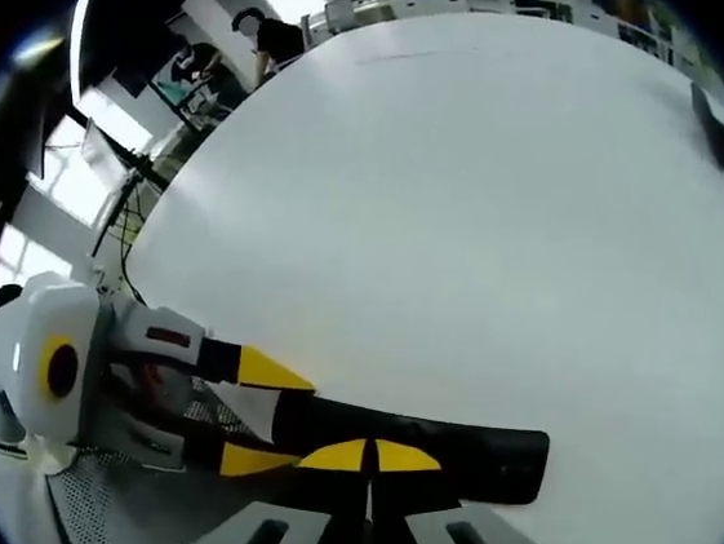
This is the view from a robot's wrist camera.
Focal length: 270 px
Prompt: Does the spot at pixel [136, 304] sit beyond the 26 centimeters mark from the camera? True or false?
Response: False

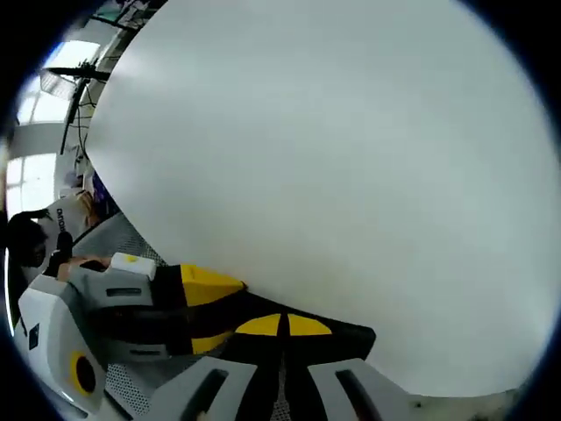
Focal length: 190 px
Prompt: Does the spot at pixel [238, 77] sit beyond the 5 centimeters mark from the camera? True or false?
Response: True

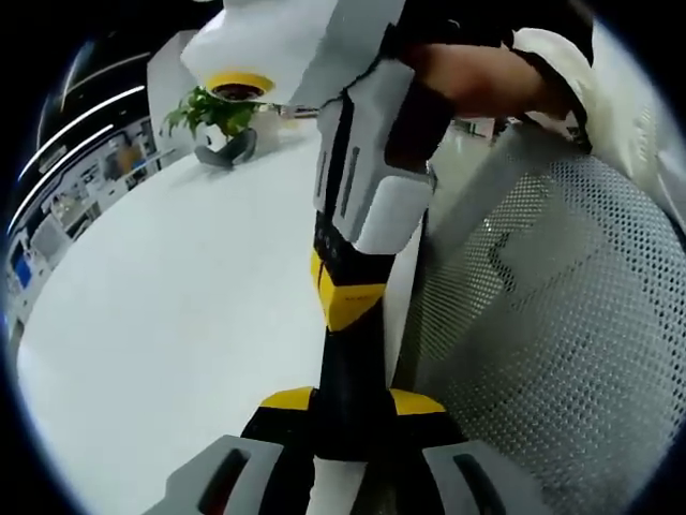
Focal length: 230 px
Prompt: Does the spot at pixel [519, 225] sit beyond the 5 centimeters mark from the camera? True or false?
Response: True

